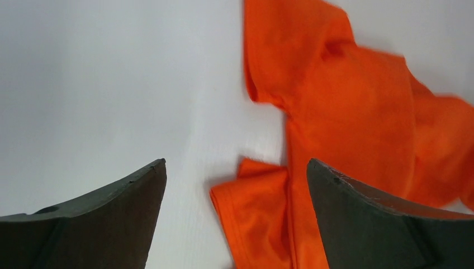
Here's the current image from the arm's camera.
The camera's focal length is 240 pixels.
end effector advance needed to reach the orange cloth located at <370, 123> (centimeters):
13
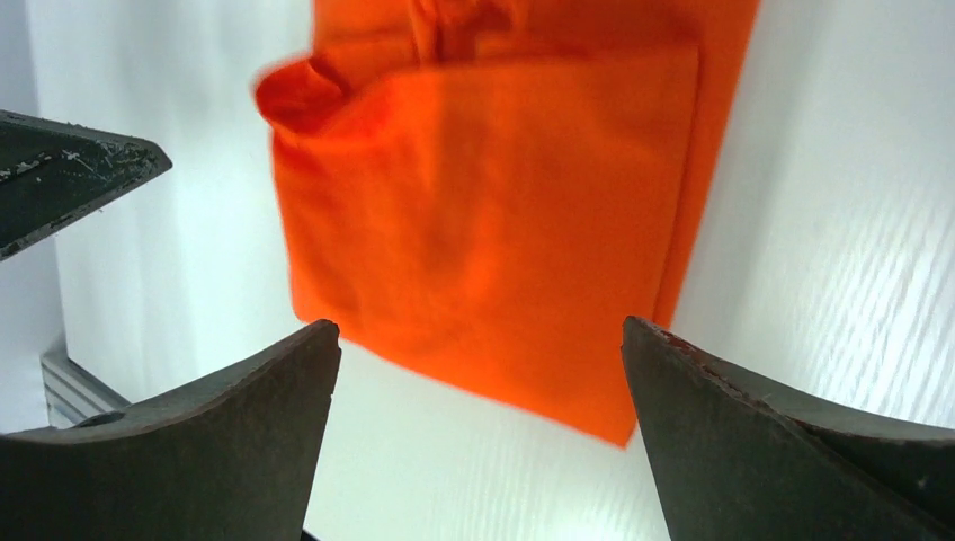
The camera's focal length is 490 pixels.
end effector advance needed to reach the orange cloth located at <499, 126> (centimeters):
11
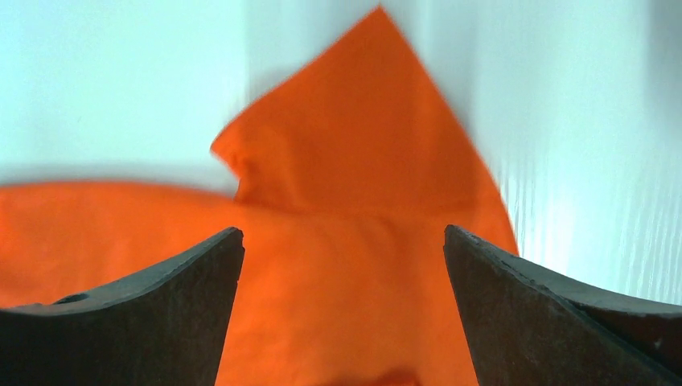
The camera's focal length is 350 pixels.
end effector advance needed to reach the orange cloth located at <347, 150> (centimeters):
9
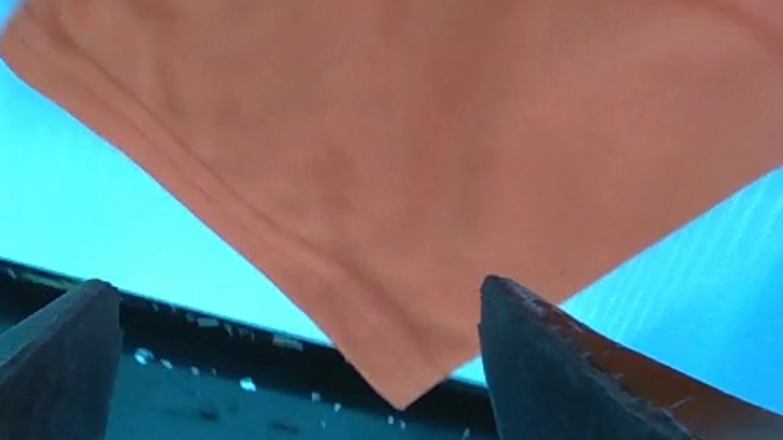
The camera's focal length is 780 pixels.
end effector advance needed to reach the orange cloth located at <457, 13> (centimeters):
7
